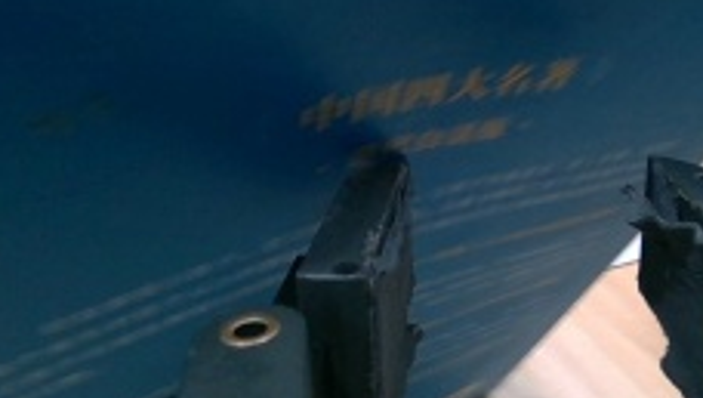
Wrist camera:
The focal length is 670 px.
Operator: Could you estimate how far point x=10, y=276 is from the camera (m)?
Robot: 0.107 m
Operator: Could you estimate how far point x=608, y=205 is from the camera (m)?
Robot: 0.181 m
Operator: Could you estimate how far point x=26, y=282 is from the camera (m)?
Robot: 0.110 m
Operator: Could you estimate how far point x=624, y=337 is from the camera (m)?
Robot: 0.316 m
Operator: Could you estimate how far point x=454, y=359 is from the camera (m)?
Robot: 0.235 m
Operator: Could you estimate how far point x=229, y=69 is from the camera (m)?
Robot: 0.091 m
